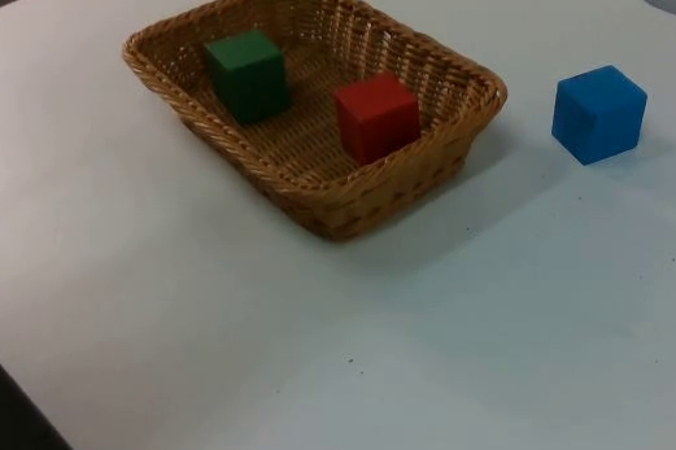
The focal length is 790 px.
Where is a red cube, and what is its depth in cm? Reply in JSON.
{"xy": [376, 109], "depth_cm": 57.7}
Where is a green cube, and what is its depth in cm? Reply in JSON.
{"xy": [247, 70], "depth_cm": 63.4}
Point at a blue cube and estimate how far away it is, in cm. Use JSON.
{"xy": [600, 105], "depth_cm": 59.2}
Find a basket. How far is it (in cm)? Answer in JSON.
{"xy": [336, 42], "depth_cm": 70.8}
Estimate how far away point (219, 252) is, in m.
0.58
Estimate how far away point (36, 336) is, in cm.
53.1
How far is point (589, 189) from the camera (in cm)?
60.4
